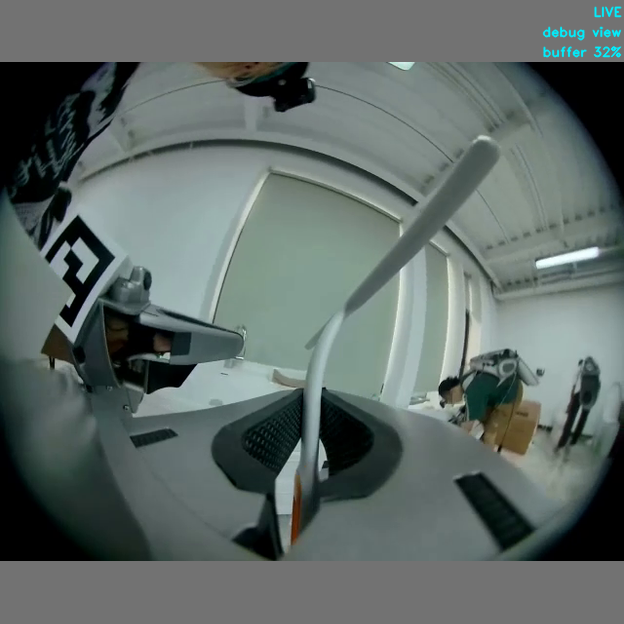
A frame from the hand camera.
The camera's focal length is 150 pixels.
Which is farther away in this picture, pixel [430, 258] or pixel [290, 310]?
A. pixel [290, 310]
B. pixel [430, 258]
B
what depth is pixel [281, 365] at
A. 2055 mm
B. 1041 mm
B
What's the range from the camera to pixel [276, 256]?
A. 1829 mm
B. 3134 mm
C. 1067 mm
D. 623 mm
C
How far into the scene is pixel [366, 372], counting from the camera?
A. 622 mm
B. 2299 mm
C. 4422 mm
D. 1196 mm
D
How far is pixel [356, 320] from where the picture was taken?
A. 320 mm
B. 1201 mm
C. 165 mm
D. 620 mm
B
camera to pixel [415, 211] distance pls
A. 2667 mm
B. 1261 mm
B
